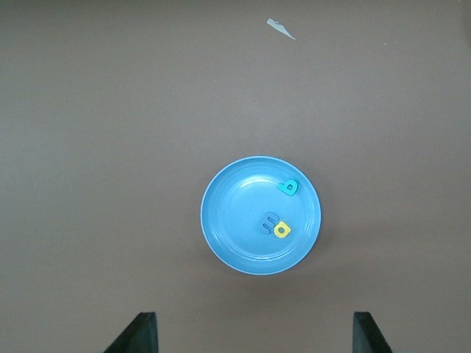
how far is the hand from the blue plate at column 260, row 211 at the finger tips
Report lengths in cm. 40.1
